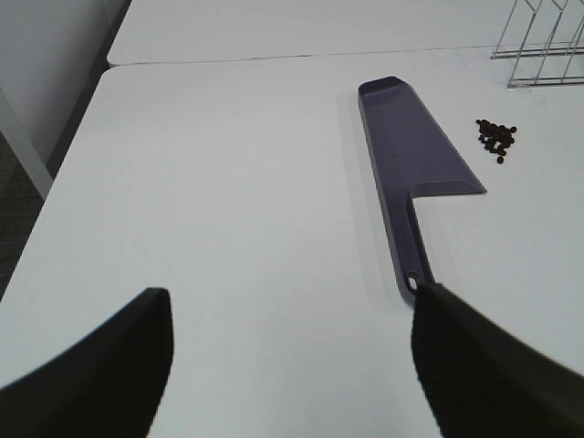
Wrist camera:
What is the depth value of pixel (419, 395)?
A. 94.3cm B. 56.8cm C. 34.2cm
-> C. 34.2cm
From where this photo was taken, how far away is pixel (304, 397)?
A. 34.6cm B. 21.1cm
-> A. 34.6cm
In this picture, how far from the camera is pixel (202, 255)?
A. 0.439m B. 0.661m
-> A. 0.439m
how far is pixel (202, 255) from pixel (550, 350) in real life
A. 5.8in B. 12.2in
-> B. 12.2in
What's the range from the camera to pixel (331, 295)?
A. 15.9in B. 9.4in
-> A. 15.9in
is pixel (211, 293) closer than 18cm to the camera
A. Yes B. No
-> B. No
